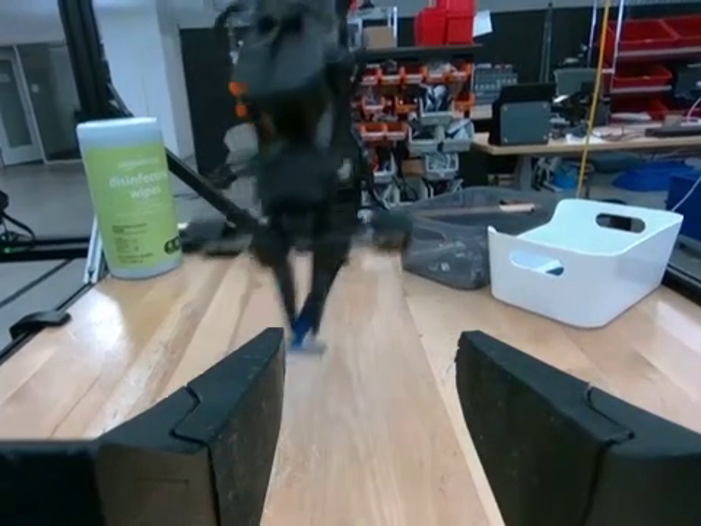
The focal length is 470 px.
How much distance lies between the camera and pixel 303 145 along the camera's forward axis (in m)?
0.313

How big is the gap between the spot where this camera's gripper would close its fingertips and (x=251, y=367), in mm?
34

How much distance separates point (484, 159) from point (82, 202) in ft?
10.202

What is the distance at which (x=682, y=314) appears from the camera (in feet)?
1.640

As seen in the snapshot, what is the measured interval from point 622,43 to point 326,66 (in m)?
4.248

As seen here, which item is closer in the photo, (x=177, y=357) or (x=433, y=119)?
(x=177, y=357)

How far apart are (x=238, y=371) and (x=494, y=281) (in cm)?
49.7

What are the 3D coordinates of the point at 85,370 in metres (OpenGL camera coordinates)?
(-0.254, -0.103, -0.436)

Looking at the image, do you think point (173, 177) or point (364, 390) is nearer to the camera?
point (364, 390)

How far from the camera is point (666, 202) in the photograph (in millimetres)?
3216

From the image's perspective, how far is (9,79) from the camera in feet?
15.022

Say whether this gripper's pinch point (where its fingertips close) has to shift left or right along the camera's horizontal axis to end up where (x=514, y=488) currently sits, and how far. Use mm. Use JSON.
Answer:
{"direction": "right", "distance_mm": 24}

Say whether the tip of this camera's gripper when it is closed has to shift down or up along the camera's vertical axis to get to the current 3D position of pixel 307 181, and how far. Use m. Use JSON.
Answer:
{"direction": "up", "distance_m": 0.072}

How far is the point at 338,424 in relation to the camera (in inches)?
14.17

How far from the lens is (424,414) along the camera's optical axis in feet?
1.210

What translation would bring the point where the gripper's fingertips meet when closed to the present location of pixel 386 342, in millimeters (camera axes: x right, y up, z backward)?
(31, -60, -363)

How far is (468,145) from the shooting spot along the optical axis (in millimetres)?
2389

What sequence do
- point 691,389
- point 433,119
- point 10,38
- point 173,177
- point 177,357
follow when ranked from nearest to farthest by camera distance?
point 691,389, point 177,357, point 173,177, point 433,119, point 10,38

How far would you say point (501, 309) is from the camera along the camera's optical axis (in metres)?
0.527

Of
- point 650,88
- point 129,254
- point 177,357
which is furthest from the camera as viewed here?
point 650,88

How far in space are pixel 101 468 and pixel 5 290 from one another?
10.866 feet

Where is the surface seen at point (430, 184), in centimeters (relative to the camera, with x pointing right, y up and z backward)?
(41.2, 41.0, -252.1)

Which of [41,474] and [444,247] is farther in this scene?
[444,247]

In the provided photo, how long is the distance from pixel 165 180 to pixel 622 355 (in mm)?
570

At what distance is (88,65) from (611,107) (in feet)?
12.505

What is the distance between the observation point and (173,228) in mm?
663

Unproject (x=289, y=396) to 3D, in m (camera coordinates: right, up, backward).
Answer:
(-0.051, -0.111, -0.392)
